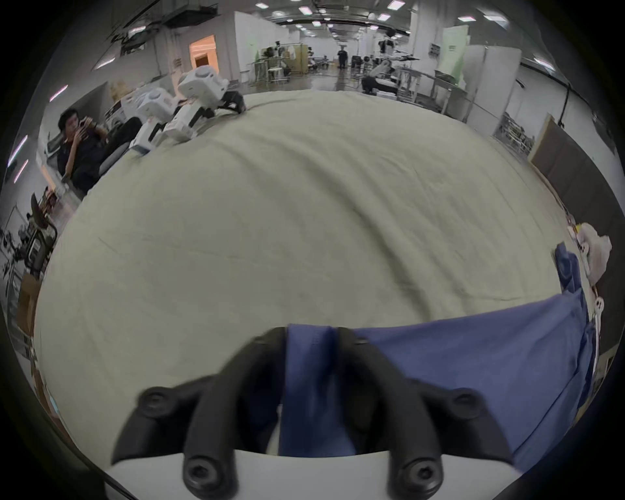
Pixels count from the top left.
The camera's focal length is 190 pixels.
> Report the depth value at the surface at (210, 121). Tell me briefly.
Somewhere near 40.5 centimeters.
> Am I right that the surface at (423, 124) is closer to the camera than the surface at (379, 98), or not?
yes
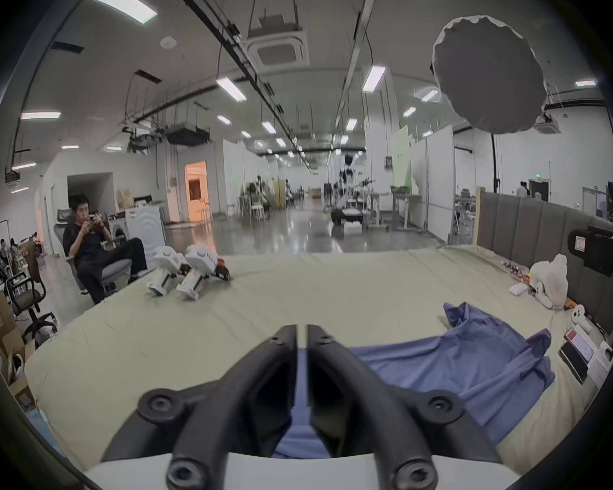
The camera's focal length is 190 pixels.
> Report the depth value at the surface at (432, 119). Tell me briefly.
Somewhere near 508.8 centimeters.
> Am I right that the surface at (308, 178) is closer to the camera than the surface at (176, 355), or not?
no
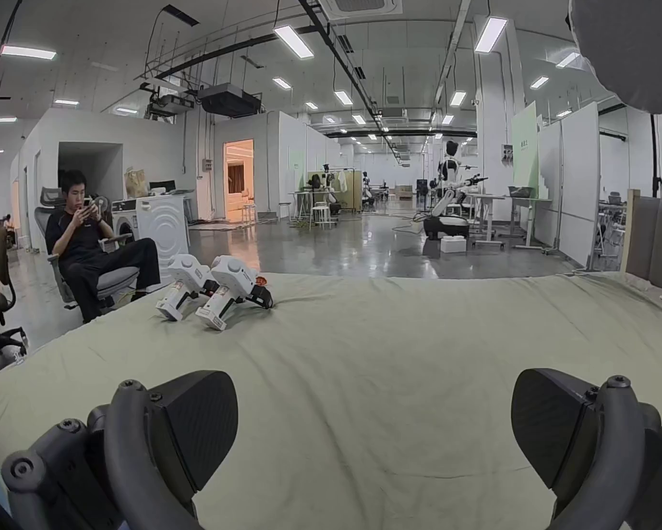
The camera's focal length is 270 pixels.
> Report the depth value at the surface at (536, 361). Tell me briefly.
Somewhere near 42.2 centimeters.
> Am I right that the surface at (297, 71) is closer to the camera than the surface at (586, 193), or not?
no
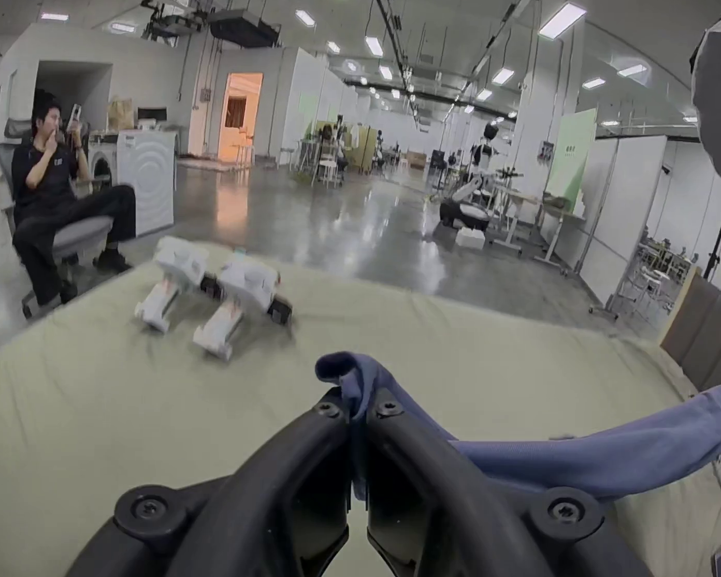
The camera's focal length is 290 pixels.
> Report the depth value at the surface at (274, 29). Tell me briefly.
Somewhere near 470.6 centimeters.
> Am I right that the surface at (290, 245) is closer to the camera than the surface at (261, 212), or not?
yes
